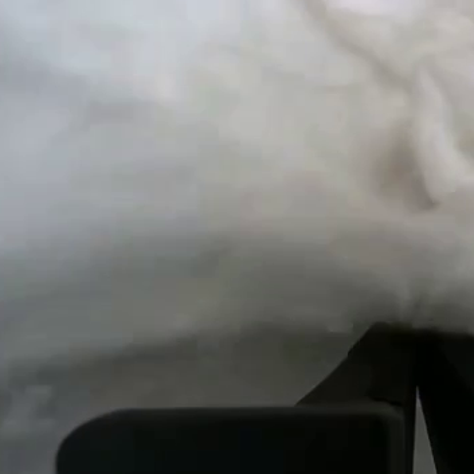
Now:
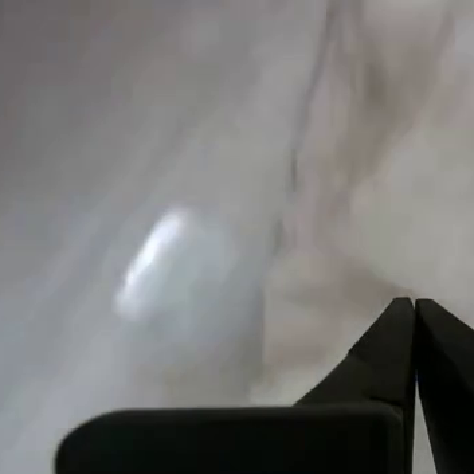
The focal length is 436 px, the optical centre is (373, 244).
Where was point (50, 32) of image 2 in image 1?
out of view
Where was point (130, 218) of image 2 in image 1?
out of view
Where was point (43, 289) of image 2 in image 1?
out of view
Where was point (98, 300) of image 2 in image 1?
out of view
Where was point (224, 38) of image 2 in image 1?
out of view
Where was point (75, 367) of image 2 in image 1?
out of view
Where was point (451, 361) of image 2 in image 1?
on the gripper
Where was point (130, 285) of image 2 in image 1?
out of view
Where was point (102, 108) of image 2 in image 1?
out of view
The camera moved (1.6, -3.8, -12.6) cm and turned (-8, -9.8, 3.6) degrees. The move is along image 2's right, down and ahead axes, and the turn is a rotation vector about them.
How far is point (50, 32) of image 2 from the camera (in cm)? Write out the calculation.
In image 1: out of view, so can't triangulate
Estimated depth ≈ 20.3 cm
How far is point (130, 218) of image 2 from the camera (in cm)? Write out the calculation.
In image 1: out of view, so can't triangulate
Estimated depth ≈ 20.5 cm
